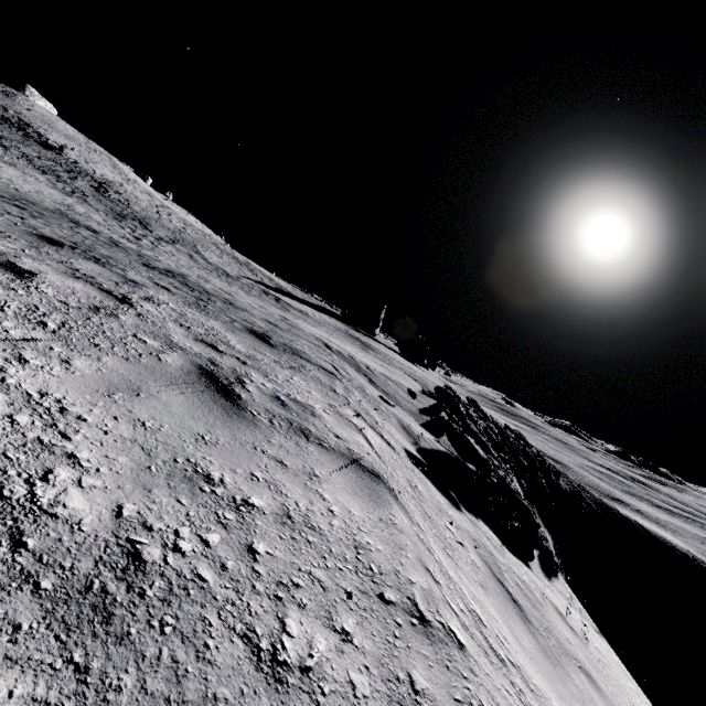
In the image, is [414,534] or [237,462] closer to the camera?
[237,462]

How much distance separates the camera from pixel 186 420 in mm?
2479

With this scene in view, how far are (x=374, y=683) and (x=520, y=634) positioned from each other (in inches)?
129

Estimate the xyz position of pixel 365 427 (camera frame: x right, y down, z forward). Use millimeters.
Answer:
(179, 1049, 4973)

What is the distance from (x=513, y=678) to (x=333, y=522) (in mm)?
1581

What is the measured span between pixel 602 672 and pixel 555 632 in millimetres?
1150

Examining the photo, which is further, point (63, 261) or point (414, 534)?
point (63, 261)

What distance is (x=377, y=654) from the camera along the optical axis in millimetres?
1478

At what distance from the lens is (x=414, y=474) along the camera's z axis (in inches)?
198

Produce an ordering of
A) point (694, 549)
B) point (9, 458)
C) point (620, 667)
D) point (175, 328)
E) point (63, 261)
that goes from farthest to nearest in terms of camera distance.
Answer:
1. point (694, 549)
2. point (620, 667)
3. point (63, 261)
4. point (175, 328)
5. point (9, 458)

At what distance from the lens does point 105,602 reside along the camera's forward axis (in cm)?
114

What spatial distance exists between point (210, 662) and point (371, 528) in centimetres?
139

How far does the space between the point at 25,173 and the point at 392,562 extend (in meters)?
34.0

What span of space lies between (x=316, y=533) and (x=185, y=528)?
743 mm

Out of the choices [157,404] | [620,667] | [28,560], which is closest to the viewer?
[28,560]

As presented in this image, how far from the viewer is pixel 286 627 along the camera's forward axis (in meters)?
1.38

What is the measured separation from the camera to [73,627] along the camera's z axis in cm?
103

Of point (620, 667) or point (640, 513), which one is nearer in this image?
point (620, 667)

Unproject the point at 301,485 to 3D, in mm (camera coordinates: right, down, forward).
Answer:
(-355, 921, 2445)

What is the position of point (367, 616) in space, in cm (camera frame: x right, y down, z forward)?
(7, 123, 165)

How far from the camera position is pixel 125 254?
11.0 metres

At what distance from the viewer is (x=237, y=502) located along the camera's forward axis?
193 centimetres

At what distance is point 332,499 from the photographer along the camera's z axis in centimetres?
249
